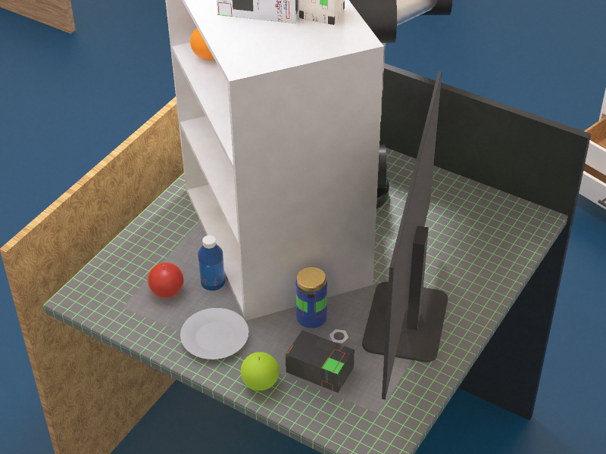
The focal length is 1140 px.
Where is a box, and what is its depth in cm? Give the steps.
Pixel: (320, 361)
Edge pixels: (289, 348), (350, 372)
Size in the image = sqrt((350 - 289)**2 + (372 - 348)**2) = 66 px
Physical size ~ 14.1 cm
Distance from the camera = focal length * physical size / size in the image = 1140 * 14.1 / 66 = 243.5 cm
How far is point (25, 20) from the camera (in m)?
5.06
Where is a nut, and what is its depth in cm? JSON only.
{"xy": [339, 335], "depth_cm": 257.9}
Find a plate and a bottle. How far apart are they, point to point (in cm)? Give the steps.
Plate: pixel (214, 333), depth ~ 259.4 cm
Bottle: pixel (211, 264), depth ~ 263.6 cm
Difference across the image ~ 15.5 cm
Depth difference = 263.6 - 259.4 = 4.2 cm
Distance = sqrt(difference across the image**2 + depth difference**2) = sqrt(15.5**2 + 4.2**2) = 16.1 cm
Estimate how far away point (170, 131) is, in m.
3.01
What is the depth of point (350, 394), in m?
2.47
